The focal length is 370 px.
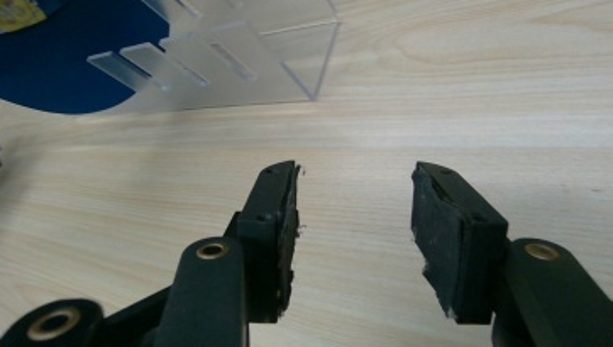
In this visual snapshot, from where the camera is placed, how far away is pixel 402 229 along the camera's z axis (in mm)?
164

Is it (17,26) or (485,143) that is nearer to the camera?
(485,143)

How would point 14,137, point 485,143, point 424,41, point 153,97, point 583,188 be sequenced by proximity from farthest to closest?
point 14,137 > point 153,97 > point 424,41 > point 485,143 > point 583,188

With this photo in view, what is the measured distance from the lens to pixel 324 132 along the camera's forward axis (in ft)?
0.687

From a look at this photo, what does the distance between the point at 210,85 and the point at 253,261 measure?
18.5cm

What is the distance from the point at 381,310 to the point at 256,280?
9.5cm

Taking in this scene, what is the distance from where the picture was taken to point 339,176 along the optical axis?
0.192 meters

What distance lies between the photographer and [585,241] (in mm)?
128

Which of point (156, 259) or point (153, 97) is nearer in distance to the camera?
point (156, 259)

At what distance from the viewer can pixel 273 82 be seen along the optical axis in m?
0.212

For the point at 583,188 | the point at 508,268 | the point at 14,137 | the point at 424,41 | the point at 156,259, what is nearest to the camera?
the point at 508,268

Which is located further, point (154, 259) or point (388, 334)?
point (154, 259)

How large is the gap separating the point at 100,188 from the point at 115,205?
34mm

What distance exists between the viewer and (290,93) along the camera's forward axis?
22.3cm

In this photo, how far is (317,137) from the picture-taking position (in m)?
0.211

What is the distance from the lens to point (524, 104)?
15.8cm

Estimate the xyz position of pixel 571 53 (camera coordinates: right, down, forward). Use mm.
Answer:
(118, -54, 157)

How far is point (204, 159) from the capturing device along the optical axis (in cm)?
25.3

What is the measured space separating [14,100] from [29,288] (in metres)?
0.148

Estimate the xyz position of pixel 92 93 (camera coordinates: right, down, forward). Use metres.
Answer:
(-0.151, -0.056, 0.264)

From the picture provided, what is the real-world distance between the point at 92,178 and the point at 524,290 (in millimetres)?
337

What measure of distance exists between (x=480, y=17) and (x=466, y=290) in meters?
0.168

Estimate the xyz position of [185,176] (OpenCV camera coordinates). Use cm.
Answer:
(-8.2, 0.2, 25.6)
